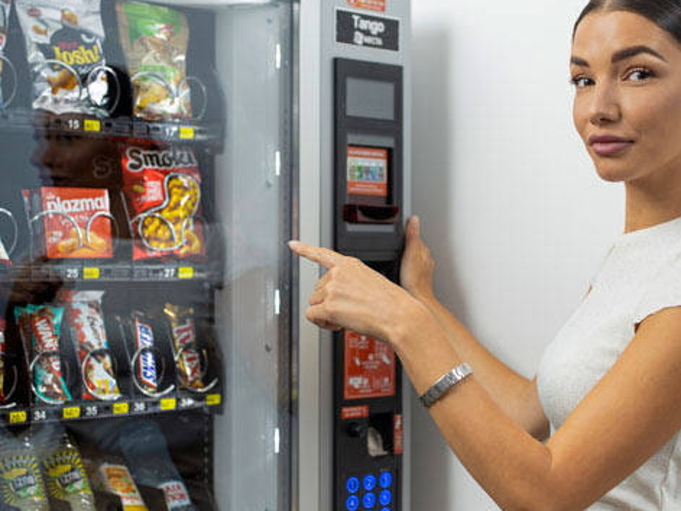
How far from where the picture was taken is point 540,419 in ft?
5.86

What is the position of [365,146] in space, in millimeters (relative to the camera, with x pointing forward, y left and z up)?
(2019, -49, 218)

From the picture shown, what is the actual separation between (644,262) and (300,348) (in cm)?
78

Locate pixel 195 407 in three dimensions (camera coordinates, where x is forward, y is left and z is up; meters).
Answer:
(2.03, 0.29, -0.31)

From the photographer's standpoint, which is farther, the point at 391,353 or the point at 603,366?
the point at 391,353

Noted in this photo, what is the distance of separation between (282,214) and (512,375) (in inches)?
21.3

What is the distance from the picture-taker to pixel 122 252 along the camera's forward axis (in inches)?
78.4

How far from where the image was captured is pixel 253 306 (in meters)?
2.04

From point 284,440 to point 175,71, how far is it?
2.55ft

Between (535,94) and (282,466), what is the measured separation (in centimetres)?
91

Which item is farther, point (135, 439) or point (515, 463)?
point (135, 439)

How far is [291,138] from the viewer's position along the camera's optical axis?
1966 mm

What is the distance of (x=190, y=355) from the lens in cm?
206

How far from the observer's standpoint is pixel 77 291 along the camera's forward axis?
2029 millimetres

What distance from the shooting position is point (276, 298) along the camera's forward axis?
1.99 m

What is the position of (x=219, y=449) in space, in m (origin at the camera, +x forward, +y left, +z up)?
(2.14, 0.26, -0.41)

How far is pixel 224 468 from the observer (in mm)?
2120

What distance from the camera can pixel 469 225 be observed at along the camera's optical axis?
2228 mm

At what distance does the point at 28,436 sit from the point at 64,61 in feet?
2.43

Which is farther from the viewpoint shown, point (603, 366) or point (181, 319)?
point (181, 319)

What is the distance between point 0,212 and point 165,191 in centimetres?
33
